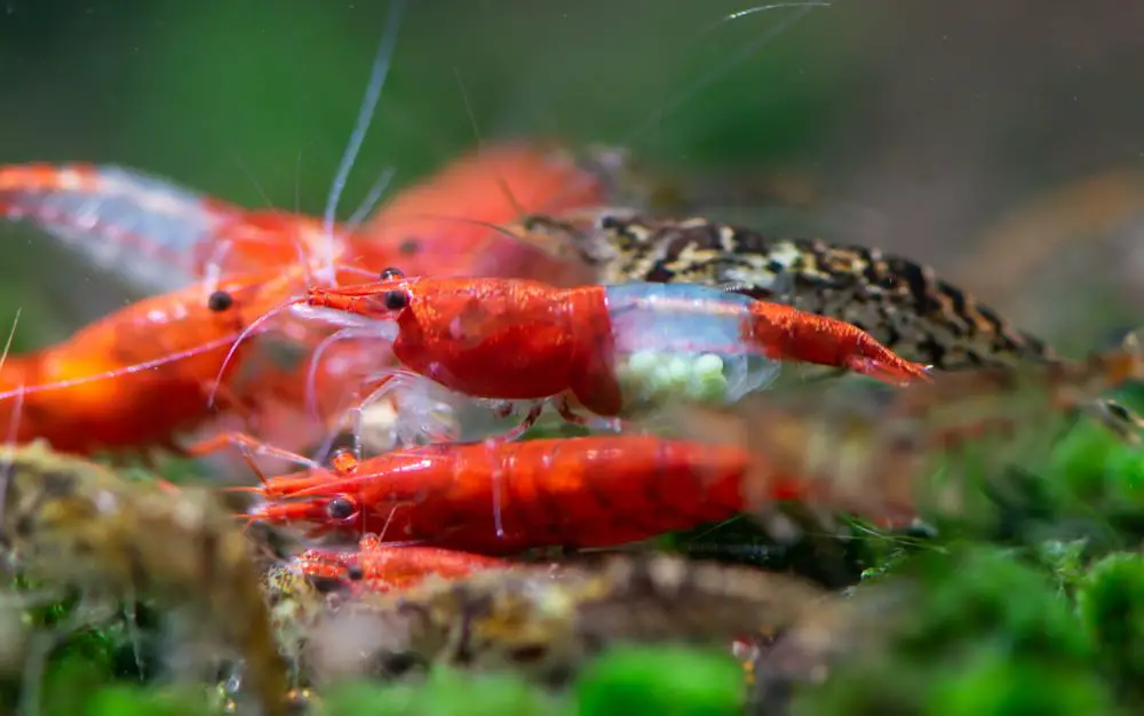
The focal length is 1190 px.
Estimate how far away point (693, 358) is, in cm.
4.2
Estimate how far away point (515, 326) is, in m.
0.045
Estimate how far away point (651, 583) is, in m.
0.034
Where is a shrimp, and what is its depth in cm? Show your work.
Position in the image: (521, 490)
Endpoints: (196, 453), (827, 494)
Size in pixels = sqrt((827 - 196)^2 + (494 - 453)^2) = 632 px
Real size ≈ 2.4 cm
Depth = focal length * real size / size in pixels = 1190 * 2.4 / 632 = 4.5 cm
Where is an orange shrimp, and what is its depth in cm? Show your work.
Position in the image: (595, 339)
Endpoints: (307, 302), (924, 366)
Size in pixels = sqrt((924 - 307)^2 + (366 - 302)^2) = 620 px
Real size ≈ 2.3 cm
Depth = focal length * real size / size in pixels = 1190 * 2.3 / 620 = 4.4 cm
